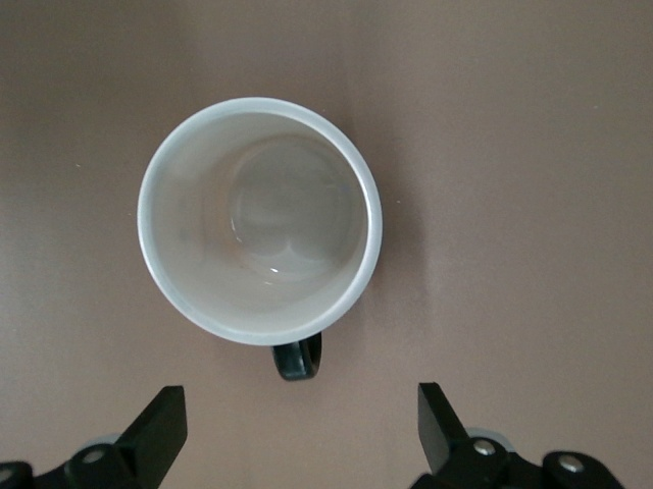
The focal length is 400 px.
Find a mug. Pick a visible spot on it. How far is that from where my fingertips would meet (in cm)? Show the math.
Where the fingertips would meet: at (302, 389), depth ~ 16.4 cm
Mug: at (260, 218), depth ~ 23.5 cm
Ahead = object depth - fingertip depth = 23.5 - 16.4 = 7.1 cm
Right of the fingertips ~ -3.0 cm
Down from the fingertips ~ -7.6 cm
Distance = sqrt(ahead**2 + right**2 + down**2) = sqrt(7.1**2 + (-3.0)**2 + (-7.6)**2) = 10.8 cm
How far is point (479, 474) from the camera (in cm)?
9.3
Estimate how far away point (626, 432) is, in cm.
24.2
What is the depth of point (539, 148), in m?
0.220
